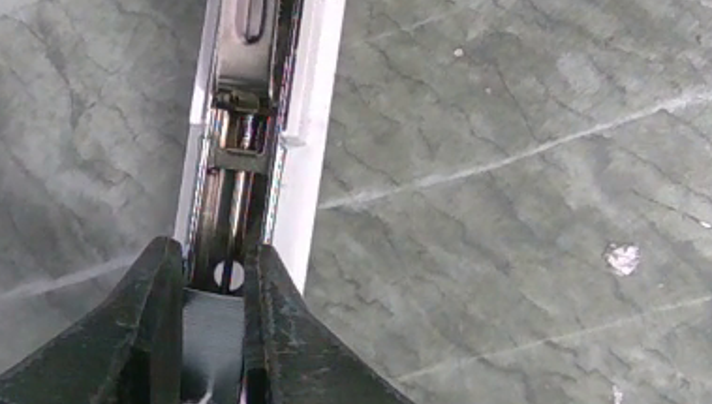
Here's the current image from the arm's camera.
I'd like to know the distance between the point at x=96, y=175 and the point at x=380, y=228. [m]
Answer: roughly 0.067 metres
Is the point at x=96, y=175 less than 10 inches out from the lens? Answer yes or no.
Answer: yes
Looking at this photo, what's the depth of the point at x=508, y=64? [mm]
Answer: About 180 millimetres from the camera.
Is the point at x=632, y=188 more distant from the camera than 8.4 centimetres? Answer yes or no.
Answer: yes
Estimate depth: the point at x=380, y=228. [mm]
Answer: Maybe 182 millimetres.
